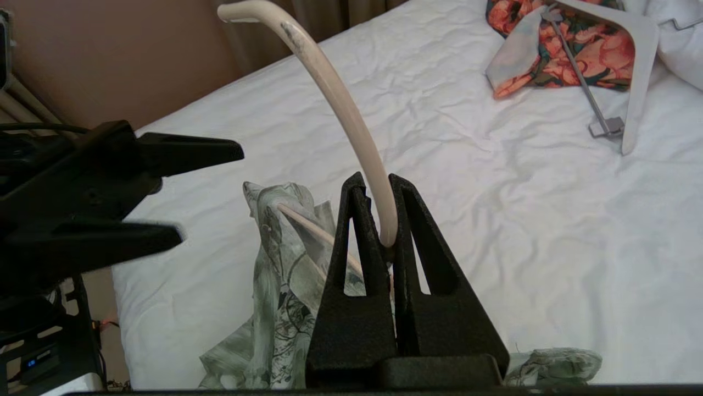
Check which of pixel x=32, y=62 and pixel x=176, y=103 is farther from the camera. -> pixel x=176, y=103
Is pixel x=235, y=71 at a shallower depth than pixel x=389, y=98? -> no
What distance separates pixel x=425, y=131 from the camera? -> around 68 centimetres
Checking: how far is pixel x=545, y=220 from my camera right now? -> around 53 centimetres
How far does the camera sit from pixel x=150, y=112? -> around 151 centimetres
